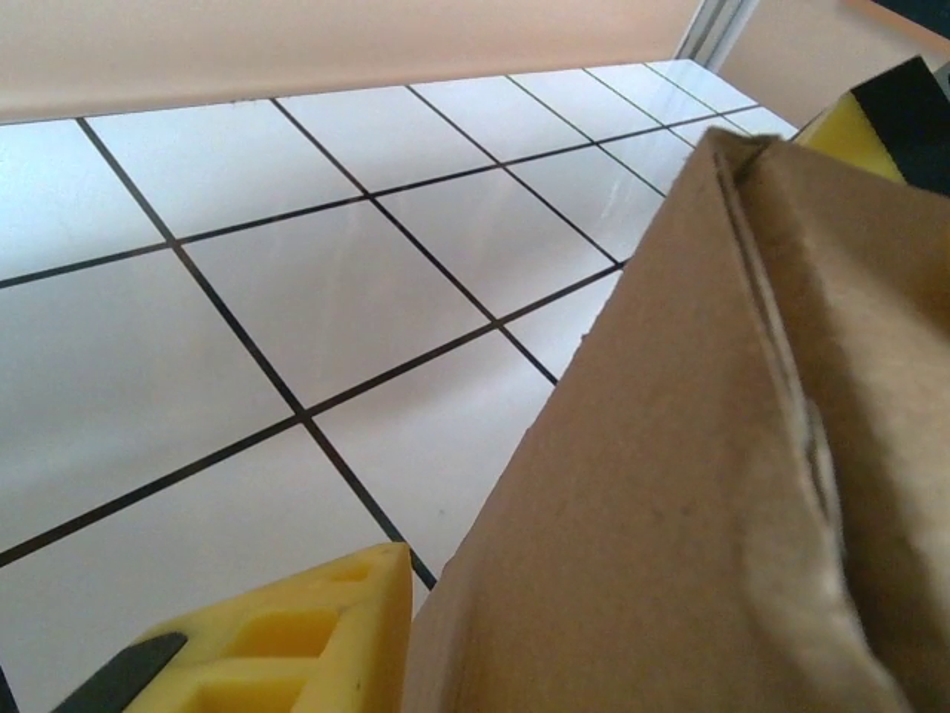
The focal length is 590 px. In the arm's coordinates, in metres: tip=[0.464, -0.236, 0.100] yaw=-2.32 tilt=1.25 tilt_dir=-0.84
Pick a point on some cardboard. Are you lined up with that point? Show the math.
Cardboard: pixel (668, 511)
Where the gripper would land if lowered straight down: (481, 573)
Gap right in the picture ≈ 0.004 m
Gap up in the picture ≈ -0.014 m (measured parallel to the ground, though from here the point appears above the landing spot)
Picture right, in the arm's axes = (cos(yaw), sin(yaw)) = (cos(-2.32), sin(-2.32)) = (-0.681, -0.732)
Picture up, in the arm's axes = (-sin(yaw), cos(yaw)) = (0.732, -0.681)
Move = gap right · picture right + gap up · picture up = 0.004 · (-0.681, -0.732) + (-0.014) · (0.732, -0.681) = (-0.013, 0.007) m
New position = tip + move = (0.464, -0.236) + (-0.013, 0.007) = (0.451, -0.229) m
Length of the move = √((-0.013)² + 0.007²) = 0.015 m
Lined up (within 0.02 m)? 0.015 < 0.02, so yes
